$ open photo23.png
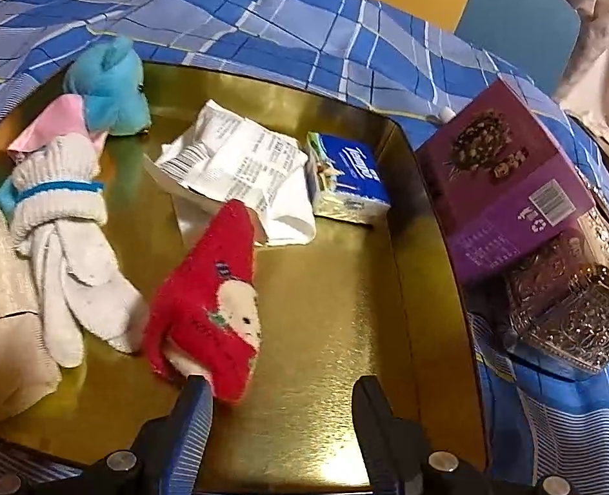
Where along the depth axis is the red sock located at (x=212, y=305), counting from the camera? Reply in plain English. The red sock located at (x=212, y=305) has a depth from the camera of 6.4 inches.
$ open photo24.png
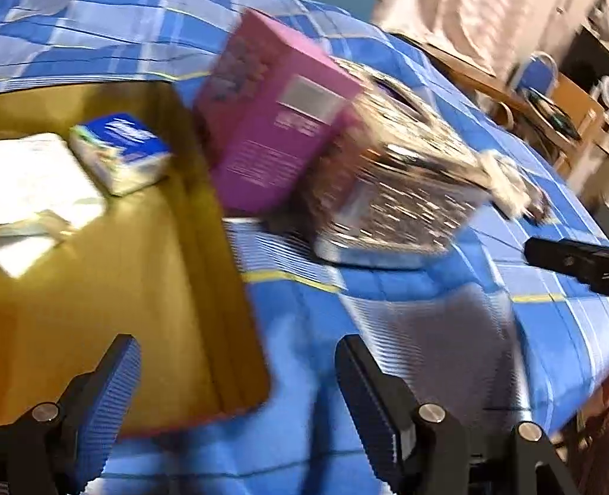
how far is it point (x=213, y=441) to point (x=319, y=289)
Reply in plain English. Taking depth into account, point (x=213, y=441) and point (x=319, y=289) are 4.5 inches apart.
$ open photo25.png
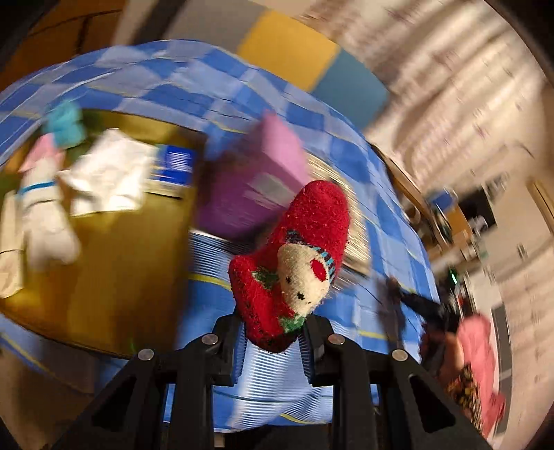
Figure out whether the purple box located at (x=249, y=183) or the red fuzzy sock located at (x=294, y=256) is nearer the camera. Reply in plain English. The nearer to the camera, of the red fuzzy sock located at (x=294, y=256) and the purple box located at (x=249, y=183), is the red fuzzy sock.
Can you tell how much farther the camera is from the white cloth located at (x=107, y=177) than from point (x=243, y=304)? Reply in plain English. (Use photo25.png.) The extra depth of the white cloth located at (x=107, y=177) over point (x=243, y=304) is 3.0 inches.
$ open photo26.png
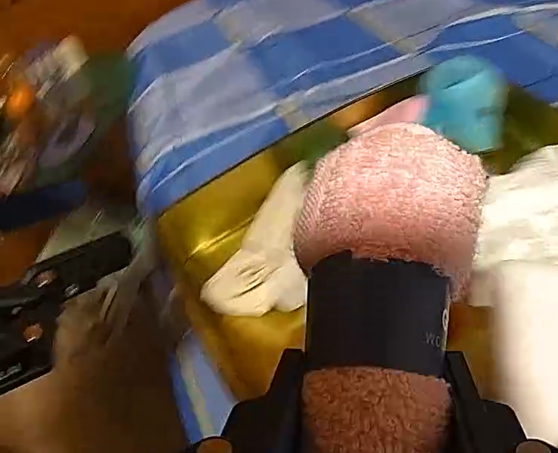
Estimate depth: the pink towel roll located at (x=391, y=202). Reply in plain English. The range from the camera to the pink towel roll located at (x=391, y=202) is 4.5 inches.
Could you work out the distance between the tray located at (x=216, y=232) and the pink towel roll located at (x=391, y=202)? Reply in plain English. Going straight from the tray located at (x=216, y=232) to the pink towel roll located at (x=391, y=202) covers 9.5 inches.
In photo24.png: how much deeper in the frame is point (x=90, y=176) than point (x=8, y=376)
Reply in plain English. Taking point (x=8, y=376) as the reference, point (x=90, y=176) is farther away by 4.1 inches.
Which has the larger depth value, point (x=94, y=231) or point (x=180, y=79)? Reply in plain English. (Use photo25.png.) Of the two, point (x=94, y=231) and point (x=180, y=79), the farther is point (x=180, y=79).
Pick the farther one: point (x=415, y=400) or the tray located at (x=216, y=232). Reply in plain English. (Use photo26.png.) Ranking point (x=415, y=400) and the tray located at (x=216, y=232) by depth, the farther comes out as the tray located at (x=216, y=232).
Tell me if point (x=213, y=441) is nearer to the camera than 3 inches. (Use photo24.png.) no
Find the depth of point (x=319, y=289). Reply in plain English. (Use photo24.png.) Measured from the camera, point (x=319, y=289) is 9.1 inches away.
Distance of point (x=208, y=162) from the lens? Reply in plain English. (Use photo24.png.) The range from the camera to point (x=208, y=162) is 8.8 inches.
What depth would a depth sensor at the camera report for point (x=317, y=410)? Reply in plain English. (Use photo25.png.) The distance between the camera and point (x=317, y=410) comes out to 8.3 inches.
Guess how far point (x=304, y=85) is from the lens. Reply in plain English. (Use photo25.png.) The distance from the camera to point (x=304, y=85) is 30.8 inches.
